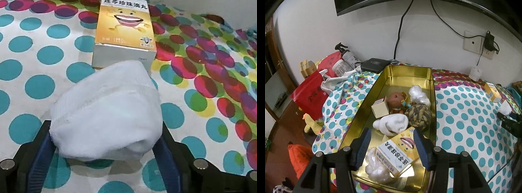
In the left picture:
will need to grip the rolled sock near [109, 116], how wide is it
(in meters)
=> 0.060 meters
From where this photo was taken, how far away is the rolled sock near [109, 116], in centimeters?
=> 9.1 centimeters
